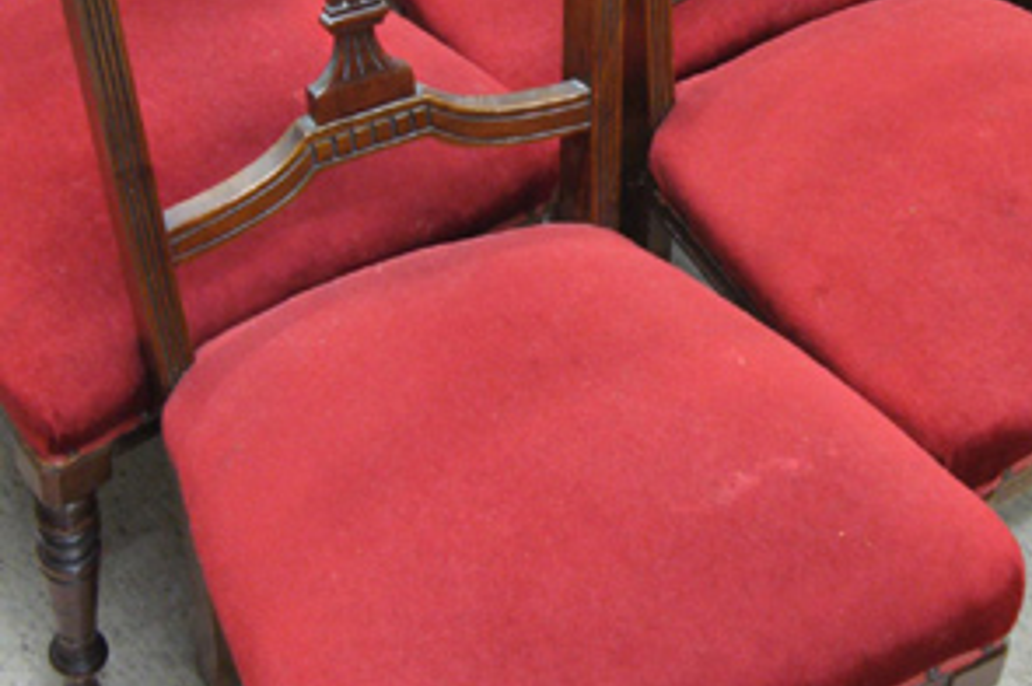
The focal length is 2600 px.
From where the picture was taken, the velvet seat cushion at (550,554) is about 1491 mm away.
